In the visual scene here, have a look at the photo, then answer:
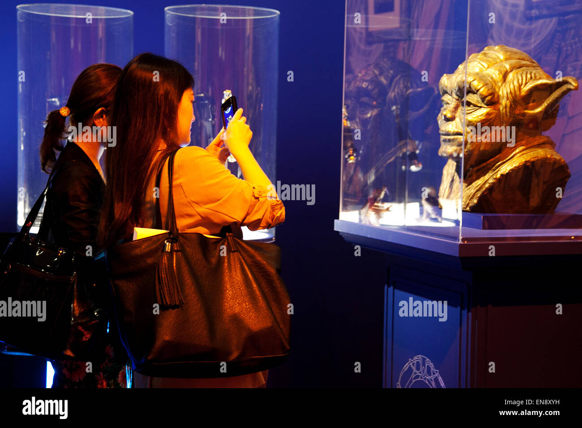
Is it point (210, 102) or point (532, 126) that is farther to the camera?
point (210, 102)

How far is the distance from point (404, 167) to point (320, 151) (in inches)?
46.5

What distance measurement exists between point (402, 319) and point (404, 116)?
0.86m

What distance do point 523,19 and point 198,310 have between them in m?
1.87

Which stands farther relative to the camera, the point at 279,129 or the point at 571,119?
the point at 279,129

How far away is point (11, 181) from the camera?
3174 millimetres

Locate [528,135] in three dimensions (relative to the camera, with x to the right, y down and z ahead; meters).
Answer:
(0.92, -0.30, 2.20)

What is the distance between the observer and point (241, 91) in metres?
2.82

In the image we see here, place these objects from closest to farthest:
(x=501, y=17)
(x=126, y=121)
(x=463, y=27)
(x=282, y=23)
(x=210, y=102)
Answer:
(x=126, y=121) < (x=463, y=27) < (x=501, y=17) < (x=210, y=102) < (x=282, y=23)

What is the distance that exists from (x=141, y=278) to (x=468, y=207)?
1384 millimetres

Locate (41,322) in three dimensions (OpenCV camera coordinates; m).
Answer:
(-0.65, 0.28, 1.48)

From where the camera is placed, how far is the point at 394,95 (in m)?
2.52

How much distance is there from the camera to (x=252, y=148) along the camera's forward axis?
289 centimetres

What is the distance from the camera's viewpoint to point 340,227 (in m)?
2.59

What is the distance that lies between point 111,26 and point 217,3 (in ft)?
2.43

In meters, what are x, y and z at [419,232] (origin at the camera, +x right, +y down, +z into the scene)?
(0.48, 0.07, 2.12)

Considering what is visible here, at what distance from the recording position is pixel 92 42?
278cm

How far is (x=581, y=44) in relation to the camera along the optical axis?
91.7 inches

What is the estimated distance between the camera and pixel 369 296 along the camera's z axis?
12.0 ft

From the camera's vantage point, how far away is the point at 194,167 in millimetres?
1369

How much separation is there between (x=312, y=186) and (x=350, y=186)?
0.77m

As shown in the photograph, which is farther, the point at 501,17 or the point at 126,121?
the point at 501,17

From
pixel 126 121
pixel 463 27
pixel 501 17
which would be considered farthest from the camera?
pixel 501 17
